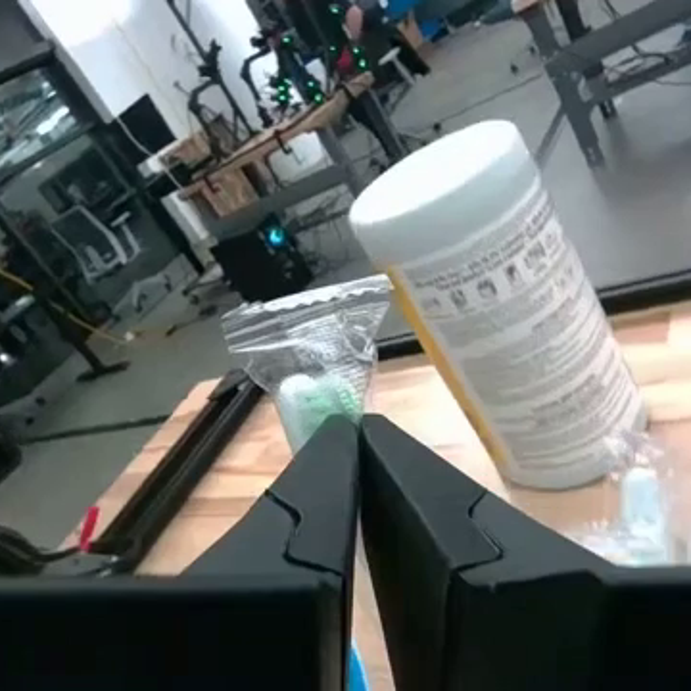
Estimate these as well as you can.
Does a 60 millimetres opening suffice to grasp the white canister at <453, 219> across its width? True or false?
false
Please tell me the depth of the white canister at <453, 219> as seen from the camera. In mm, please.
Maybe 320 millimetres.
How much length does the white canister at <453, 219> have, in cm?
Somewhere around 22.7 centimetres.
